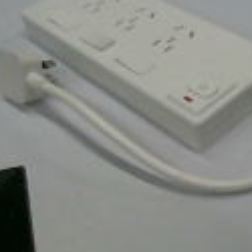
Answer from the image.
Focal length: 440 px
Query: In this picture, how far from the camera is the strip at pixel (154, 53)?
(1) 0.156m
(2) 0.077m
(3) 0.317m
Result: 3
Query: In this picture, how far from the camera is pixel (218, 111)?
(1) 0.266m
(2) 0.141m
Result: 1
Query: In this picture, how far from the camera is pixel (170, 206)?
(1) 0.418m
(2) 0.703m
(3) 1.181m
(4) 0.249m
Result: 4
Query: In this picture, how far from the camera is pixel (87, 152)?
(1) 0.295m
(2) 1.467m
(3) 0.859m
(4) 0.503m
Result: 1
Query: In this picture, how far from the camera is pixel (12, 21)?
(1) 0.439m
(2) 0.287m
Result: 1
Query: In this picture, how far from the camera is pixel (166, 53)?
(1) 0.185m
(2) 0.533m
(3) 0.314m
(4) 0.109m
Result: 3
